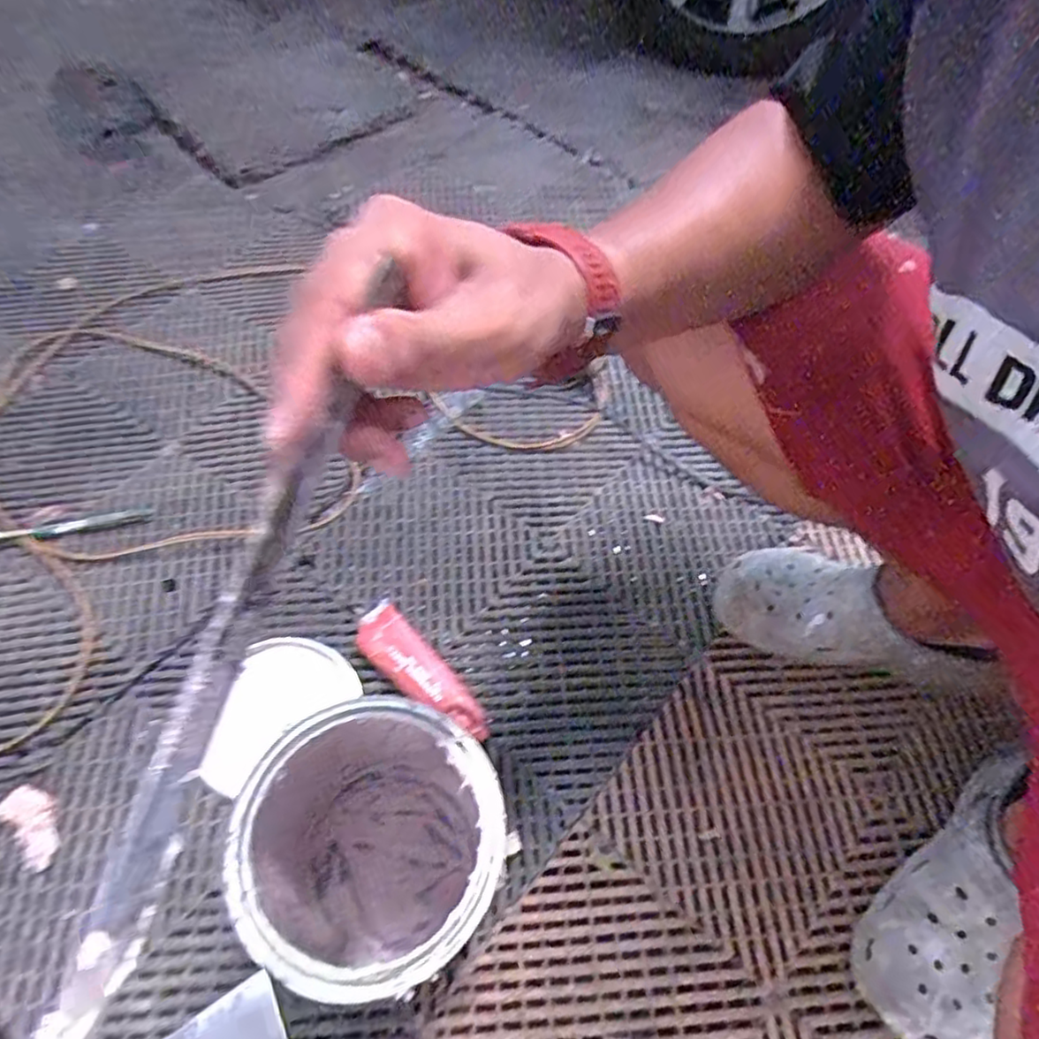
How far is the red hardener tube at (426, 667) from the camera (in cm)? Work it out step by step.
Opposite edges: (364, 615), (481, 743)
Physical span ≈ 17.2 cm
Apparent span = √((481 − 364)² + (743 − 615)²) = 173 px
Focal length ≈ 660 px
Distance = focal length × physical span ÷ apparent span = 660 × 17.2 ÷ 173 = 65.6 cm
